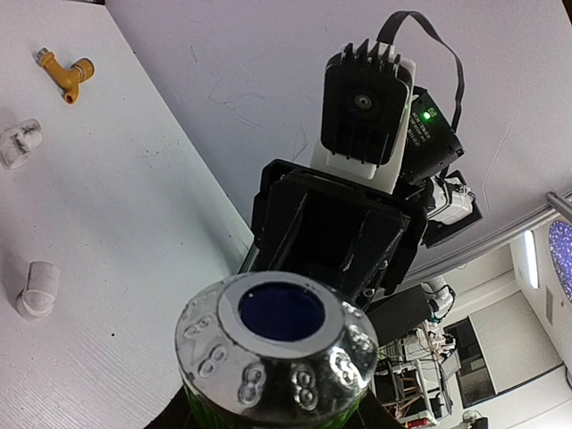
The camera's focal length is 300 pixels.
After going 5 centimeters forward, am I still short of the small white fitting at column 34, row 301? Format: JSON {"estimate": true}
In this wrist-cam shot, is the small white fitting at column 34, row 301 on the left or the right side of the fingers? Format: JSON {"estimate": "left"}
